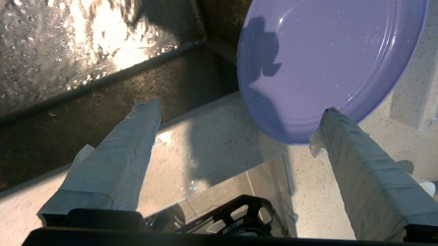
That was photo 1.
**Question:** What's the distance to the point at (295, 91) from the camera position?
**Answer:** 229 millimeters

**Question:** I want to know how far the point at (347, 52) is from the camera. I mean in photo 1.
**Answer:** 224 millimeters

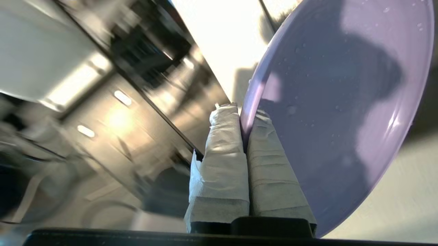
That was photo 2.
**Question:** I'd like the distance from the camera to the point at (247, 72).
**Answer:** 320 millimeters

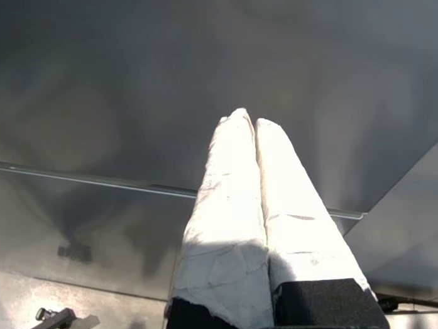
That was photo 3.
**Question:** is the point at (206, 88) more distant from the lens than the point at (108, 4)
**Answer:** yes

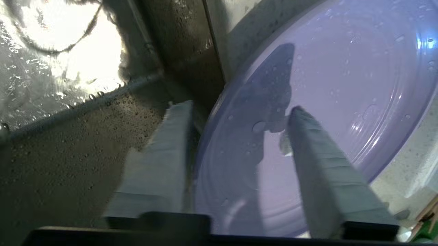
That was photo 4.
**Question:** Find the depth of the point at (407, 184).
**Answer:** 250 millimeters

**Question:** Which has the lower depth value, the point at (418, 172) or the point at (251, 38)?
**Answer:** the point at (251, 38)

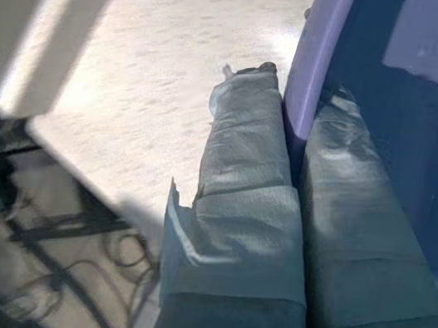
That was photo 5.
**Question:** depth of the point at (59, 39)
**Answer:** 360 millimeters

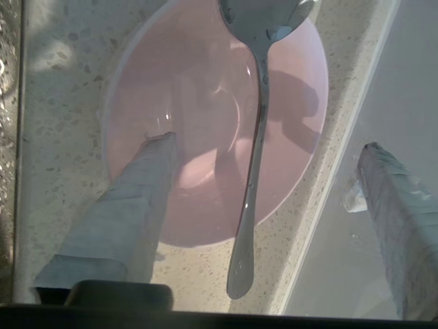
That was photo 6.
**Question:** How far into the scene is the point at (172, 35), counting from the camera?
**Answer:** 143 millimeters

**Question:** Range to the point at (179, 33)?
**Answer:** 145 millimeters

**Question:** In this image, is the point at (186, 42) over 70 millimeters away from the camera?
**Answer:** yes

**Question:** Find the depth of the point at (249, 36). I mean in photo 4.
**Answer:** 116 millimeters

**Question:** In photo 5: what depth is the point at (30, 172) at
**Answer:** 1445 millimeters

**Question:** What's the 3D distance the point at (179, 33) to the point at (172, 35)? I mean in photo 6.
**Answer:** 4 millimeters

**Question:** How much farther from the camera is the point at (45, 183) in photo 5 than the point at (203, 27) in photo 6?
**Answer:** 1276 millimeters

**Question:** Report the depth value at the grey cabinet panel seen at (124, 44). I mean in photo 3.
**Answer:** 170 millimeters

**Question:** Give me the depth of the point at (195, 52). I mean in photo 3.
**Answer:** 167 millimeters

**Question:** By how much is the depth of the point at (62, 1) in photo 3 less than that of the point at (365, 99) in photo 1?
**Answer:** 86 millimeters

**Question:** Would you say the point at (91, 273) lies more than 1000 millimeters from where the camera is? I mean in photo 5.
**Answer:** yes

